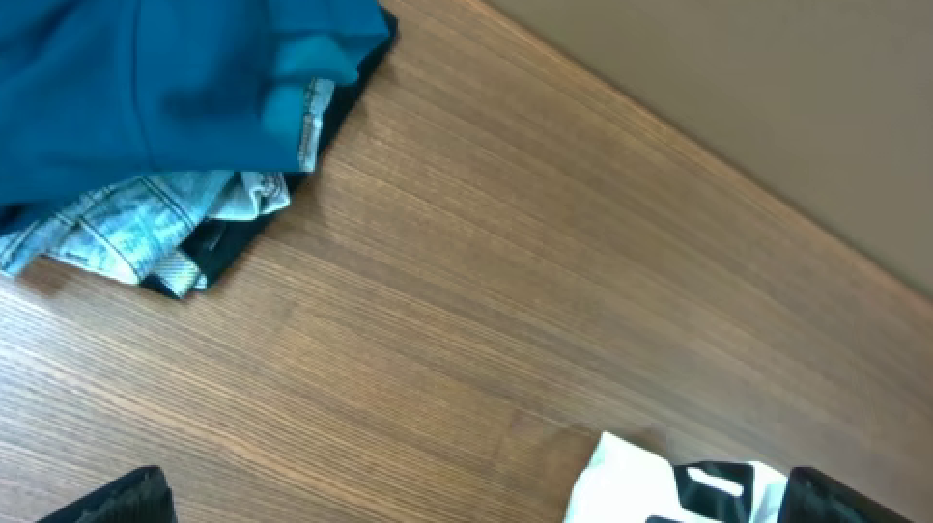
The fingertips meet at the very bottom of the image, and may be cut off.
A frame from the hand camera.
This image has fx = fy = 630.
Lining the jaws up with the blue garment near (76, 66) requires a translation of 18.4 centimeters to the left and 3.4 centimeters up.
The forward distance from the fingertips along the tool axis to the blue garment near (76, 66) is 22.4 centimeters.
